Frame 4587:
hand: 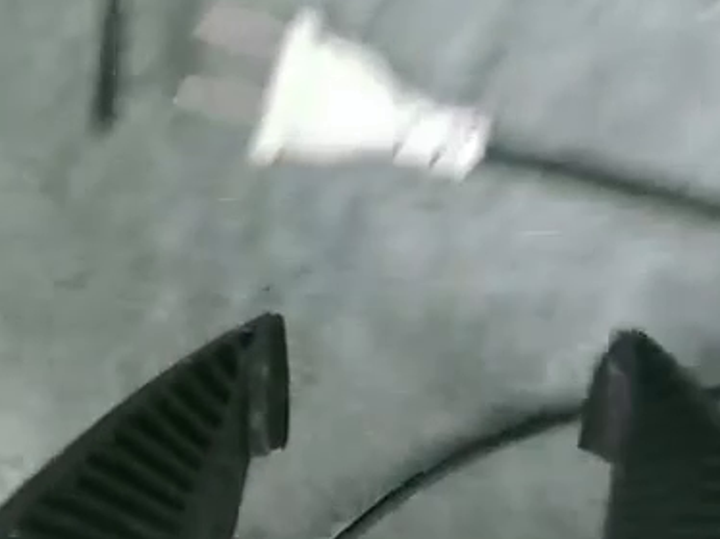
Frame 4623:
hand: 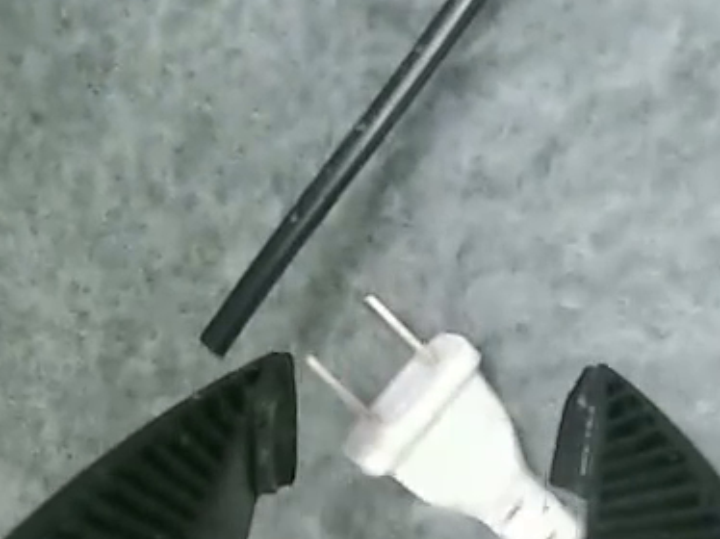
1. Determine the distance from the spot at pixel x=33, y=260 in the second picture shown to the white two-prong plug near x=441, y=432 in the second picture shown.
Straight line: 84 mm.
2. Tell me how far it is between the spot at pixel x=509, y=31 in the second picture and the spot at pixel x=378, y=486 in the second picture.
About 85 mm.
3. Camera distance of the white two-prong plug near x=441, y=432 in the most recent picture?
Depth: 142 mm.
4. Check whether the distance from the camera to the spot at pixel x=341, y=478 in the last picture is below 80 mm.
No
